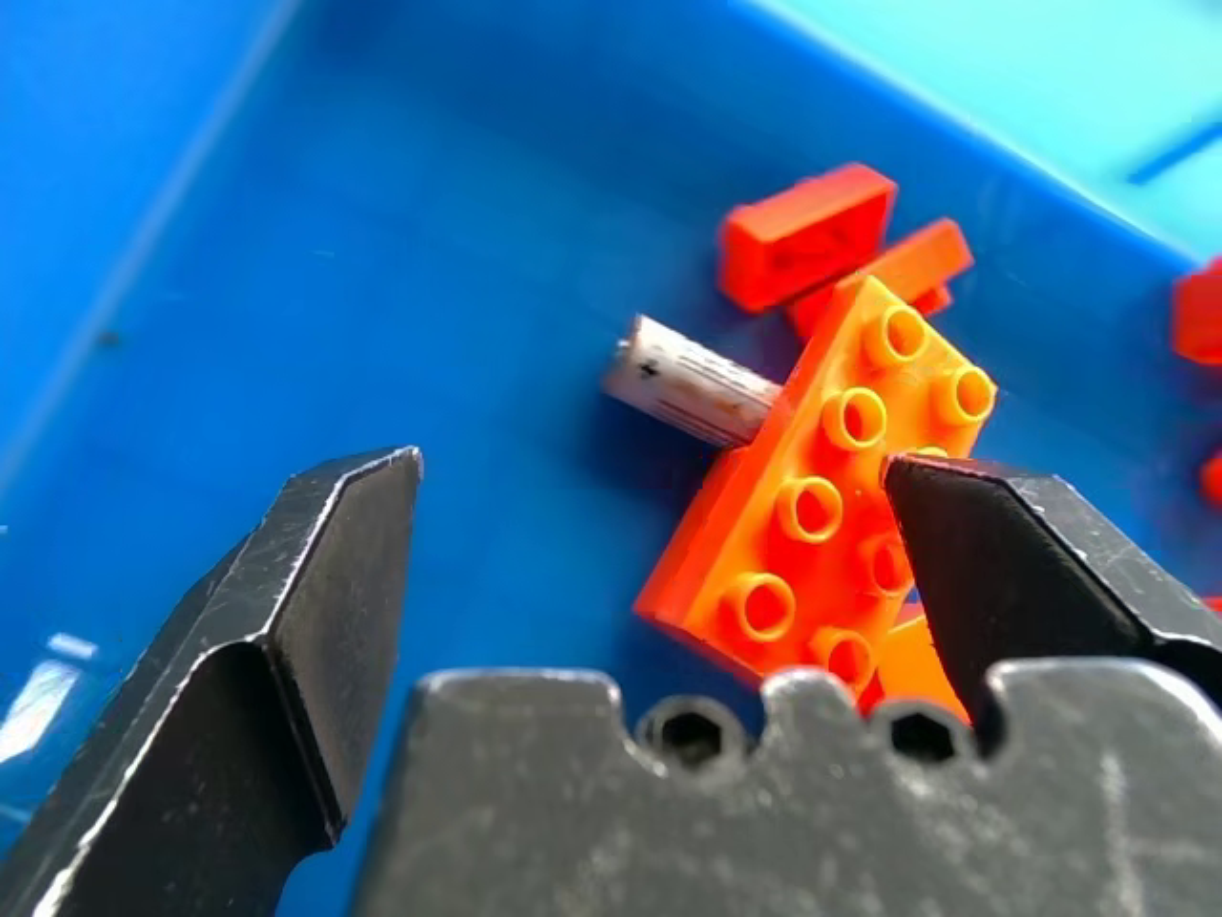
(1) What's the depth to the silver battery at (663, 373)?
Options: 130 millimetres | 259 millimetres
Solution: 130 millimetres
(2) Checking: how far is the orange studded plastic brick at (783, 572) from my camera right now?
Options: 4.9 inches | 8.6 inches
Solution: 4.9 inches
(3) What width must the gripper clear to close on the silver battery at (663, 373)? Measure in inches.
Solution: 0.6 inches
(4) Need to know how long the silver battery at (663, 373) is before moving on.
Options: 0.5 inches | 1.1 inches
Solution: 1.1 inches
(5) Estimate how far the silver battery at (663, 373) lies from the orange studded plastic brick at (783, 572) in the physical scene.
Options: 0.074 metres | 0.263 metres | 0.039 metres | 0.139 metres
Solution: 0.039 metres
